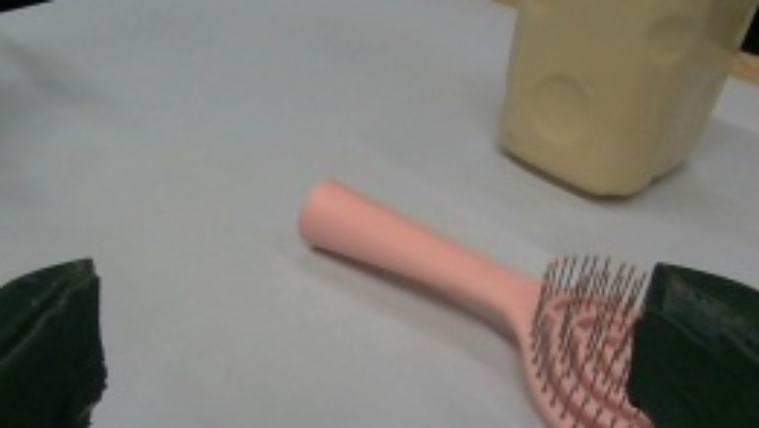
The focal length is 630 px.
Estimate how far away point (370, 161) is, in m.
0.34
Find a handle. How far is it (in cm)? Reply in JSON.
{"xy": [356, 228], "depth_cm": 26.0}
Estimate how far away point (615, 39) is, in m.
0.26
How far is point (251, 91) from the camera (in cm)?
41.1
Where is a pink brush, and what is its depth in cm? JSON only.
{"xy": [571, 310], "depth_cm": 22.2}
